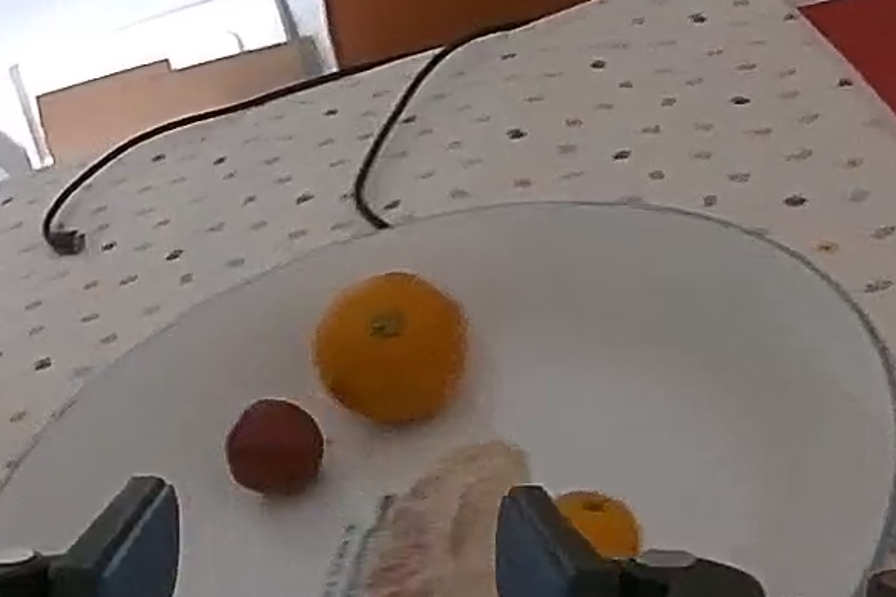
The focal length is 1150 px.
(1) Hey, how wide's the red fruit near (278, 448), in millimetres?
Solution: 24 millimetres.
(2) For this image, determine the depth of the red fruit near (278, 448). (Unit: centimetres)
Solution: 28.0 centimetres.
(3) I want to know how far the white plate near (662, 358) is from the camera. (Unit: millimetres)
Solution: 267 millimetres.
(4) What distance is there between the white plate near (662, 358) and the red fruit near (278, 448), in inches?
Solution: 3.8 inches.
